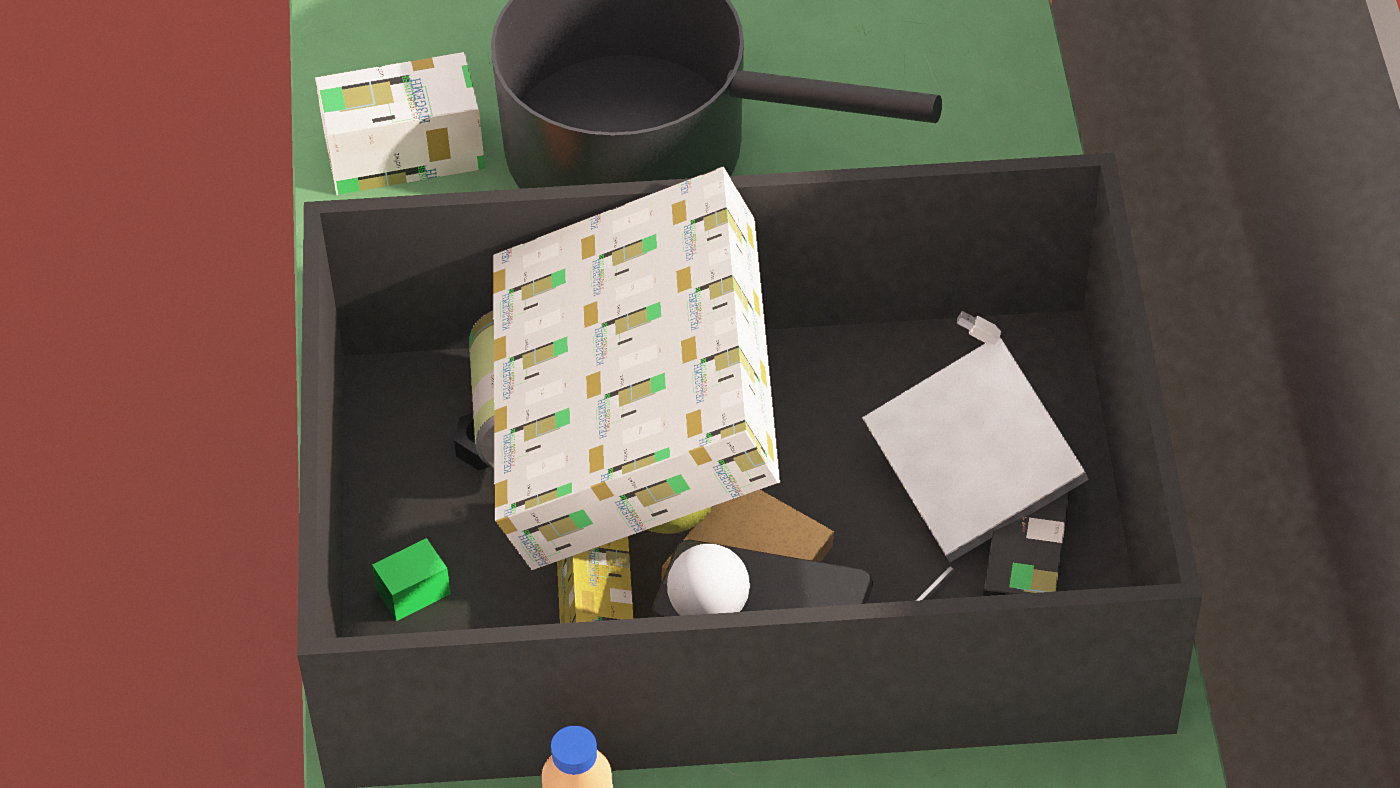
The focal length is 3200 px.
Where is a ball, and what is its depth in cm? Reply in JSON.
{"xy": [707, 581], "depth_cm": 217.8}
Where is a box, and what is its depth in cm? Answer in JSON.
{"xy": [975, 448], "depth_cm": 234.9}
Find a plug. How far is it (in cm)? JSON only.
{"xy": [979, 328], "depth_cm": 235.9}
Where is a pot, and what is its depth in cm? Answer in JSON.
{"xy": [643, 88], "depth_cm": 264.8}
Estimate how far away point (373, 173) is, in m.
2.576
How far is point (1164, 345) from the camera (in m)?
2.949
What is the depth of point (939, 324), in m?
2.488
